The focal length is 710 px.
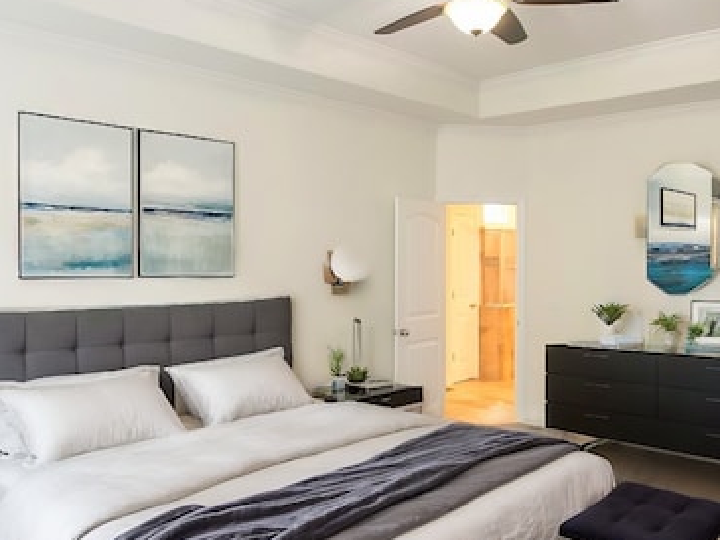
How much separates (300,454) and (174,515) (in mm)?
853

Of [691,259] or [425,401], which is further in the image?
[425,401]

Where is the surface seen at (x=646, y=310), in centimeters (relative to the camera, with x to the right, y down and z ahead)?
(221, 31, 527)

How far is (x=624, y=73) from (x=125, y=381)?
12.0ft

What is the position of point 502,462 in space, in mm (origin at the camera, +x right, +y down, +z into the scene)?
(614, 822, 3030)

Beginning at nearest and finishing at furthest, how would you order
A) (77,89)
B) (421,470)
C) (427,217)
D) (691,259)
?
1. (421,470)
2. (77,89)
3. (691,259)
4. (427,217)

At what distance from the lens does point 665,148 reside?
5152 millimetres

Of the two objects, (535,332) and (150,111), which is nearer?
(150,111)

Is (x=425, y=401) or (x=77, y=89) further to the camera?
(x=425, y=401)

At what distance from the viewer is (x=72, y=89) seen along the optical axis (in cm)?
392

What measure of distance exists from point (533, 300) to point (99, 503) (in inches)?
165

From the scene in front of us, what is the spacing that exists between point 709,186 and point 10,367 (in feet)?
14.8

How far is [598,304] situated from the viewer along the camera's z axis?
18.3 ft

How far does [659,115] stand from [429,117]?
1.80 metres

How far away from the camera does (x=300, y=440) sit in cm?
340

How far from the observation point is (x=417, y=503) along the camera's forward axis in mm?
2574

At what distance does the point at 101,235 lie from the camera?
4.06 metres

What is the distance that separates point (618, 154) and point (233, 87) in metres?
2.99

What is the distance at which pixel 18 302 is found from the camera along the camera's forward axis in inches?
149

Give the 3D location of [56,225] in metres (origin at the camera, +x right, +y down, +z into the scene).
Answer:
(-1.57, -0.24, 3.90)

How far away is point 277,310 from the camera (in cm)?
478

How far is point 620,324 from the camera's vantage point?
5.40 m

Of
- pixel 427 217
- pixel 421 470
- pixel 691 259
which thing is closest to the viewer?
pixel 421 470
